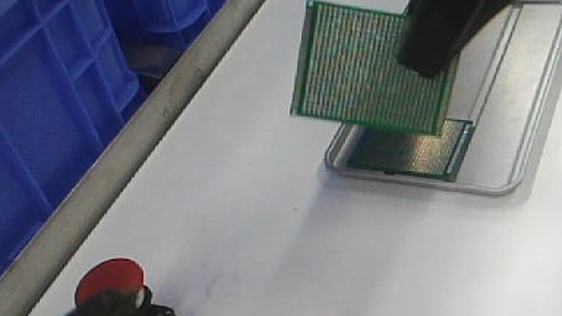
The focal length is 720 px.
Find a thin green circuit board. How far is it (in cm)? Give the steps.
Position in the image: (351, 81)
Edges: (299, 57), (452, 82)
Size in the image = √((452 - 299)² + (82 - 57)²) = 155 px
True size ≈ 7.7 cm
Depth = focal length · true size / size in the image = 720 · 7.7 / 155 = 35.8 cm
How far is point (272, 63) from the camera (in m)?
0.605
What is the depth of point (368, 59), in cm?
35.4
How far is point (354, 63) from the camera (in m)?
0.356
